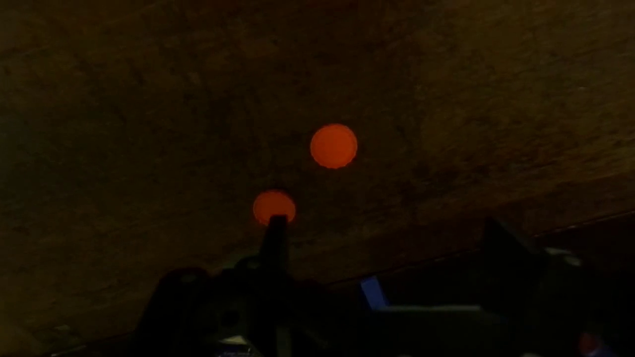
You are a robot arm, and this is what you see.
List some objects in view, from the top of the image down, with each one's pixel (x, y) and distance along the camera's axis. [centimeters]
orange bottle cap: [335, 146], 24.3 cm
blue plastic object: [371, 288], 31.4 cm

